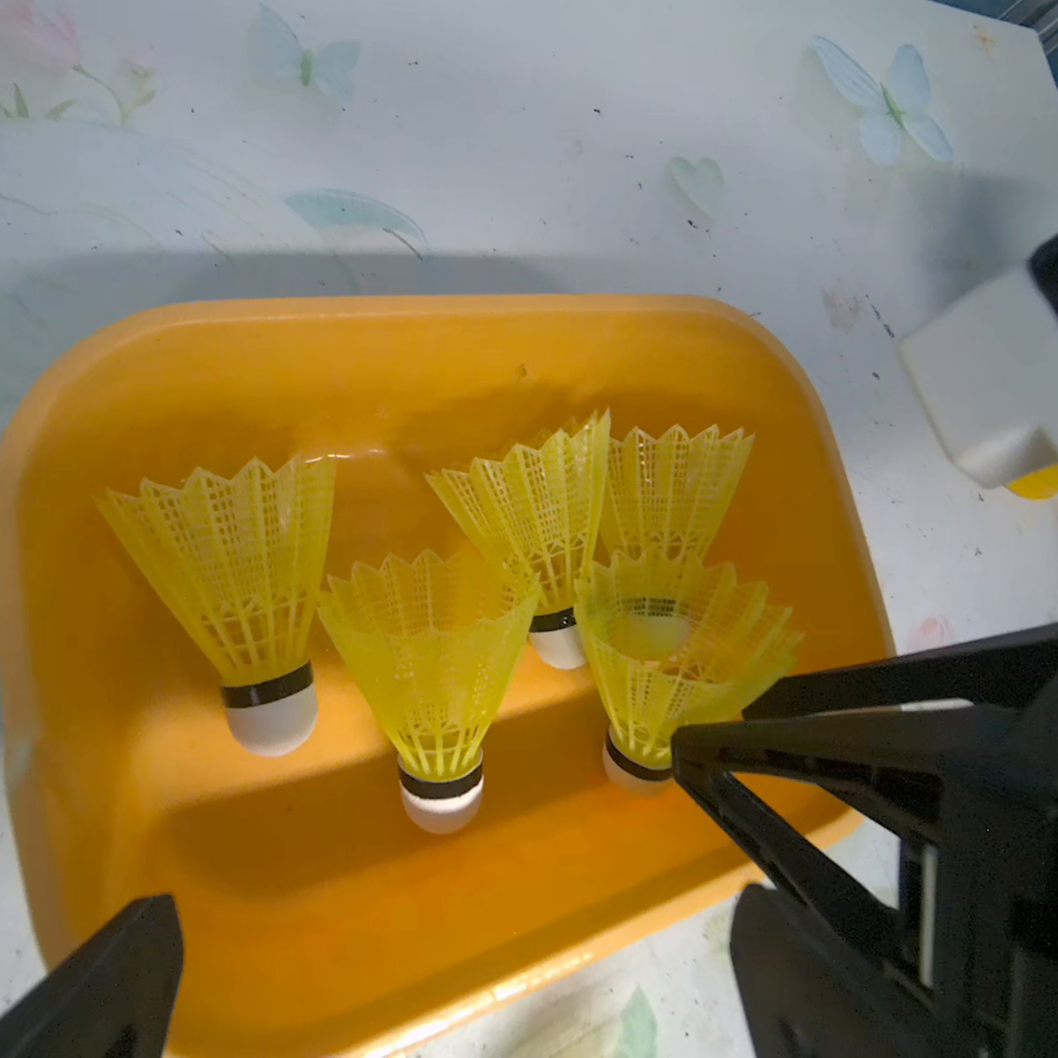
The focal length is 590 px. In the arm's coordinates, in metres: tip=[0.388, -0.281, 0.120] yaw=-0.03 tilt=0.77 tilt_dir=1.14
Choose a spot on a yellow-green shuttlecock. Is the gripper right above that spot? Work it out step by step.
Yellow-green shuttlecock: pixel (523, 501)
Going straight down, the gripper lands at: (341, 806)
Offset right in the image ≈ 0.044 m
Offset up in the image ≈ 0.086 m
Image right, in the arm's axes = (cos(yaw), sin(yaw)) = (cos(-0.03), sin(-0.03)) = (1.000, -0.030)
Image up, in the arm's axes = (-sin(yaw), cos(yaw)) = (0.030, 1.000)
Move = offset right × image right + offset up × image up = 0.044 × (1.000, -0.030) + 0.086 × (0.030, 1.000) = (0.047, 0.085) m
New position = tip + move = (0.388, -0.281) + (0.047, 0.085) = (0.435, -0.196) m
Length of the move = √(0.047² + 0.085²) = 0.097 m
Lined up (within 0.02 m)? 0.097 ≥ 0.02, so no
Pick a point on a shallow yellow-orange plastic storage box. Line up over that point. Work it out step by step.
Shallow yellow-orange plastic storage box: pixel (364, 931)
Going straight down, the gripper lands at: (341, 806)
Offset right in the image ≈ 0.005 m
Offset up in the image ≈ -0.029 m
Image right, in the arm's axes = (cos(yaw), sin(yaw)) = (cos(-0.03), sin(-0.03)) = (1.000, -0.030)
Image up, in the arm's axes = (-sin(yaw), cos(yaw)) = (0.030, 1.000)
Move = offset right × image right + offset up × image up = 0.005 × (1.000, -0.030) + (-0.029) × (0.030, 1.000) = (0.004, -0.029) m
New position = tip + move = (0.388, -0.281) + (0.004, -0.029) = (0.392, -0.310) m
Length of the move = √(0.004² + (-0.029)²) = 0.029 m
Lined up before the move (within 0.02 m)? 0.029 ≥ 0.02, so no
